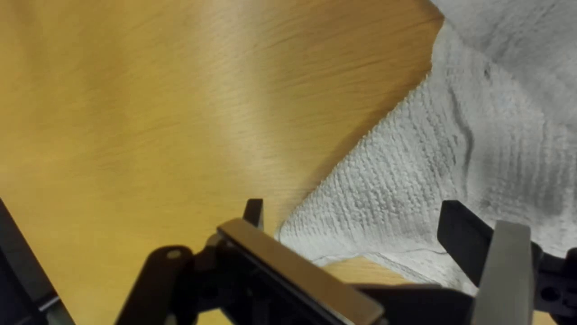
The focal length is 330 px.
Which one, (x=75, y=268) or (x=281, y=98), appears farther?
(x=75, y=268)

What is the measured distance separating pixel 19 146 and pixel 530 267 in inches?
23.65

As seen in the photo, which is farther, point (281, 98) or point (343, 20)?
point (281, 98)

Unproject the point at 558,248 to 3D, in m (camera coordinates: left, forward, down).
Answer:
(-0.139, 0.171, 0.044)

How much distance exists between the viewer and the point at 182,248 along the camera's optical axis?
0.107 meters

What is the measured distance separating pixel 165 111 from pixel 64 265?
467 mm

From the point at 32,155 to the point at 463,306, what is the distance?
1.835ft

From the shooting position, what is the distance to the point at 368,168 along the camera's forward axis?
203 millimetres

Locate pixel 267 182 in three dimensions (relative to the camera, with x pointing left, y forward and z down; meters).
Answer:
(0.017, 0.260, 0.014)

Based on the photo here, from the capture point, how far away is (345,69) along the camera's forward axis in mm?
194

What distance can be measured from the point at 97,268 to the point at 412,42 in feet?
1.768

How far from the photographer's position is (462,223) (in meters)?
0.141

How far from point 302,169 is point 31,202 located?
53.1cm

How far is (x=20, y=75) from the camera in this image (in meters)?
0.392

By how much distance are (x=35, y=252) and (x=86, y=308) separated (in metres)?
0.153

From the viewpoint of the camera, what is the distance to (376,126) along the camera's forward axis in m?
0.194

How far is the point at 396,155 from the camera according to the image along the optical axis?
0.192m

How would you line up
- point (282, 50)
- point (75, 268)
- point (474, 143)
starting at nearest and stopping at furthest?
1. point (474, 143)
2. point (282, 50)
3. point (75, 268)

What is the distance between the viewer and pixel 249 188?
0.891 feet

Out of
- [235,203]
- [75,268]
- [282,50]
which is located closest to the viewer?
[282,50]

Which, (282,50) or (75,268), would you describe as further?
(75,268)

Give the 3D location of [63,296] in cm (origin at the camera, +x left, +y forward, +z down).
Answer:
(45.1, 66.0, 26.3)

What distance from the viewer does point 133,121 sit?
31.7cm
